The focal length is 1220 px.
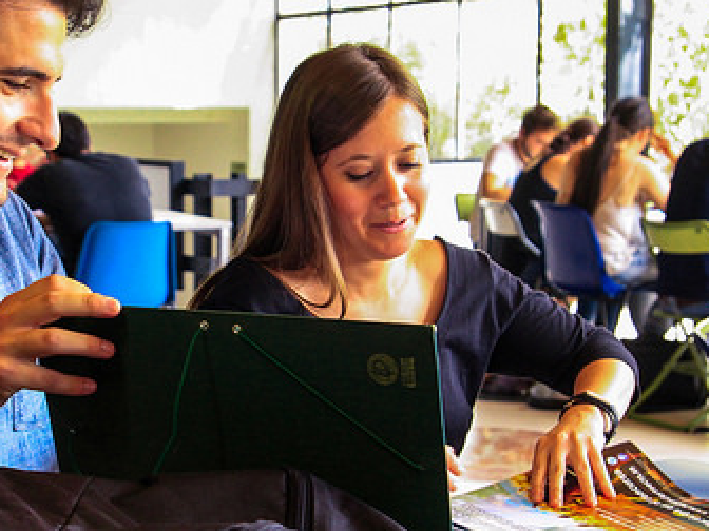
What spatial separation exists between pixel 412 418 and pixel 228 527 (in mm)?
202

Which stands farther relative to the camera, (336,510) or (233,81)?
(233,81)

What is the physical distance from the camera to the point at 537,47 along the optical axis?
29.2ft

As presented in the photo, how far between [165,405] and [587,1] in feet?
25.2

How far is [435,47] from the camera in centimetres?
979

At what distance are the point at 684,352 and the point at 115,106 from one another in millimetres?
6621

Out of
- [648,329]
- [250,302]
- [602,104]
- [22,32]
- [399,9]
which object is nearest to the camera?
[22,32]

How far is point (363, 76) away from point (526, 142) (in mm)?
5268

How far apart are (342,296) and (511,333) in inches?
11.3

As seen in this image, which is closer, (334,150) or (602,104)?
(334,150)

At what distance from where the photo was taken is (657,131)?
7.32 metres

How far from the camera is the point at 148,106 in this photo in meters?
11.0

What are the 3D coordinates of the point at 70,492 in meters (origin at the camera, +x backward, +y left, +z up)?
(-0.91, 0.22, -0.17)

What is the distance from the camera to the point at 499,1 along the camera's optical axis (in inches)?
362

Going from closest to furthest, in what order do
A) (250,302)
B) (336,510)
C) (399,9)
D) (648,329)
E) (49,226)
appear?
(336,510) < (250,302) < (49,226) < (648,329) < (399,9)

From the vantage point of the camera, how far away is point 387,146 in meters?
1.83

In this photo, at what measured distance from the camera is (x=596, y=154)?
5655mm

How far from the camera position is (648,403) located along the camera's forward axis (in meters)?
5.37

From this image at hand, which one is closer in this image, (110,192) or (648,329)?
(110,192)

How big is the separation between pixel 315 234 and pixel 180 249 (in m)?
4.85

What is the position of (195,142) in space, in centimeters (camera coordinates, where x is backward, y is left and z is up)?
(-1236, 162, 126)

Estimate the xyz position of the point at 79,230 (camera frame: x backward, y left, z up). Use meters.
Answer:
(-4.74, 1.09, 0.14)

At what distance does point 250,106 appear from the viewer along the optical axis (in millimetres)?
11480
